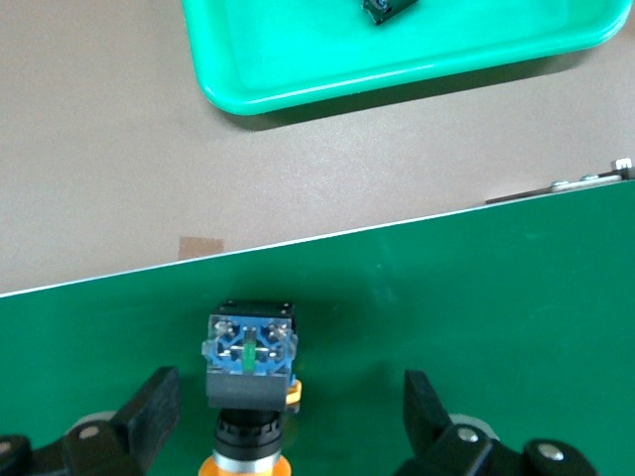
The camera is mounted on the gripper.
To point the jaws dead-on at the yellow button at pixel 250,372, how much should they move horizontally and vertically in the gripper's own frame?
left: 1.6cm, up: 1.0cm
